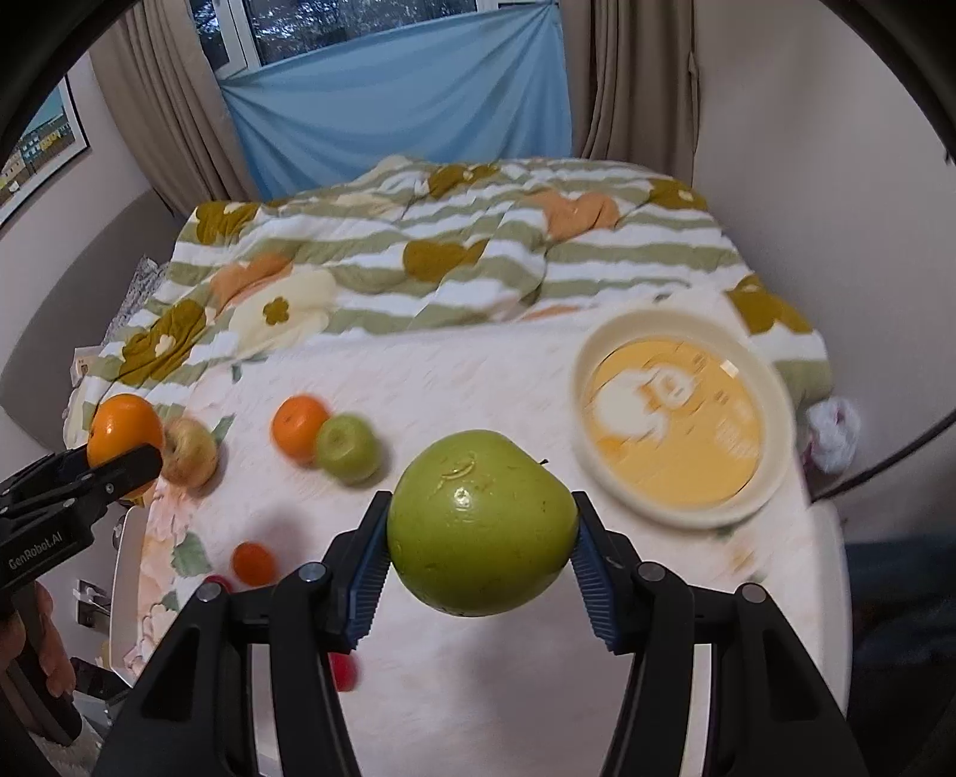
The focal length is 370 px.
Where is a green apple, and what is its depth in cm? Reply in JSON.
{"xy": [348, 446], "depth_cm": 25.2}
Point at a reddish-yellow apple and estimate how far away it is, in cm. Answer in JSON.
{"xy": [190, 450], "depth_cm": 26.3}
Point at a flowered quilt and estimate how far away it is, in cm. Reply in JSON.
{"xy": [453, 262], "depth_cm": 67.6}
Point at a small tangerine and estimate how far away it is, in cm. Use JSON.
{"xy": [254, 560], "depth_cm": 22.5}
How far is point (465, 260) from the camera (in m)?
0.67
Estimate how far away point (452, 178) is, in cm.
94.9
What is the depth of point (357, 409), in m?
0.32
